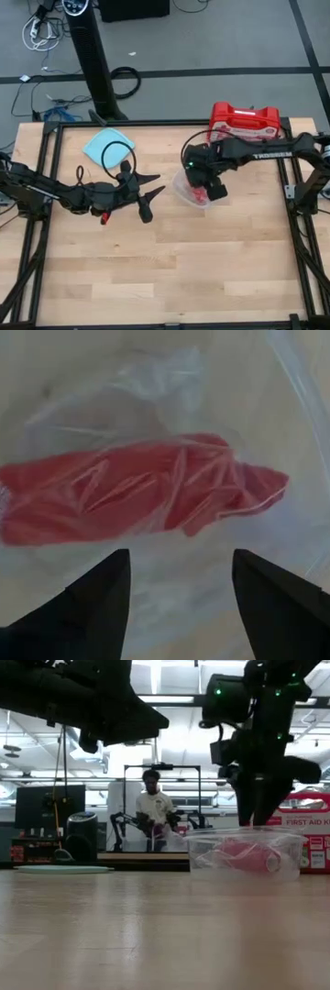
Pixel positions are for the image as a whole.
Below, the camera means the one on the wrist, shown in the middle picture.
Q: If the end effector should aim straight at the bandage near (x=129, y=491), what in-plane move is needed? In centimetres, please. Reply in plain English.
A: Correction is 2.2 cm left and 0.6 cm up.
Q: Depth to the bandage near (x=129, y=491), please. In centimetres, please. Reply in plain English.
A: It's about 16.4 cm away.
